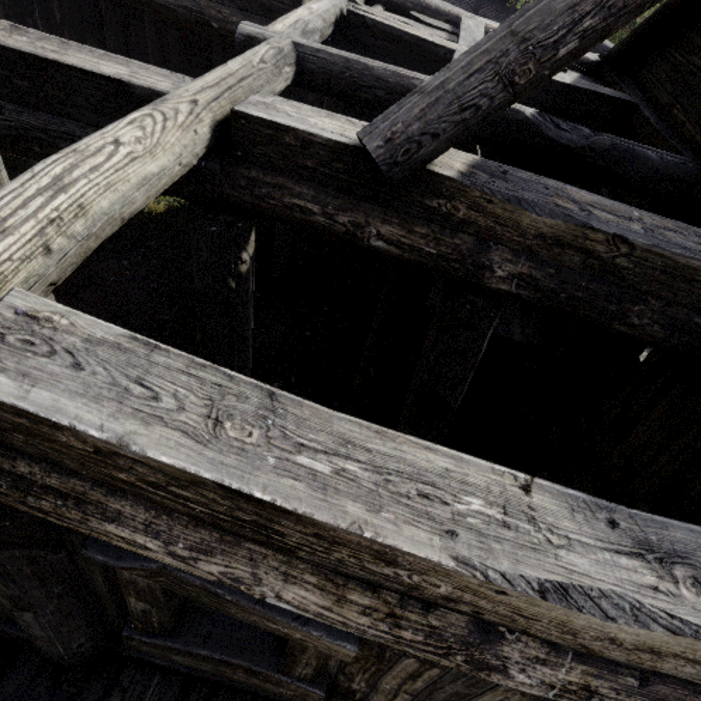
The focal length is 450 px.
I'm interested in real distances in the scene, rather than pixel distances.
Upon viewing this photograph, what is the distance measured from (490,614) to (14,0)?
31.6 feet

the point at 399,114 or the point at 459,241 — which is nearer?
the point at 399,114

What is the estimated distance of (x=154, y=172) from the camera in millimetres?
2473

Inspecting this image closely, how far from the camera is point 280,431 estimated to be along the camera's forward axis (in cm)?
158

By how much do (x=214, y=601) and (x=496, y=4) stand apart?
45.0 m

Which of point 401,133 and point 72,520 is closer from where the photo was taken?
point 72,520

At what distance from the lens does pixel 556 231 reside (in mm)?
3160

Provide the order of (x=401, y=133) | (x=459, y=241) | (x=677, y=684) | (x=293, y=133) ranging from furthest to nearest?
(x=459, y=241)
(x=293, y=133)
(x=401, y=133)
(x=677, y=684)

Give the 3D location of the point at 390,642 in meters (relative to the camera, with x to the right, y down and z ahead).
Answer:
(0.16, 1.13, 1.83)

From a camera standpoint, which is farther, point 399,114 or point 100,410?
point 399,114

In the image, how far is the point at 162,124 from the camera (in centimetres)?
261

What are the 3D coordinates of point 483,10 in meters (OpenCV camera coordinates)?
(10.15, -25.98, 32.73)

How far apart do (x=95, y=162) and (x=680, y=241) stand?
377cm

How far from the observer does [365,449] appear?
162 centimetres

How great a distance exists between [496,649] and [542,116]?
4.43 meters

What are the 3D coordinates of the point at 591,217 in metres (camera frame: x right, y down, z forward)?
(1.72, -0.96, 3.14)

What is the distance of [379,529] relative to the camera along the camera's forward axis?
4.81ft

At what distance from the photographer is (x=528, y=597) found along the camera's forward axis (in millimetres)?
1496

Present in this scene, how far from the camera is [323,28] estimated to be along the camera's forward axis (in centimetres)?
531

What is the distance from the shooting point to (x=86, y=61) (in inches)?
122

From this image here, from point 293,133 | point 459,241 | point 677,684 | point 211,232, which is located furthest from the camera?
point 211,232

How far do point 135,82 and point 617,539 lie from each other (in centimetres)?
379

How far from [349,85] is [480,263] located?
93.1 inches
